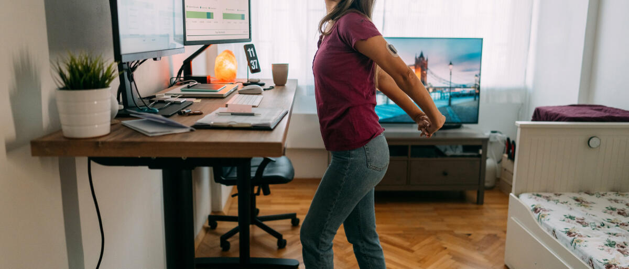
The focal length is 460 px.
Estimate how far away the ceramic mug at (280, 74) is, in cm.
225.2
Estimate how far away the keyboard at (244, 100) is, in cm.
155.9
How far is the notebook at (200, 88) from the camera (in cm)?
176.7
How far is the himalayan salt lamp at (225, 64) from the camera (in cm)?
236.3
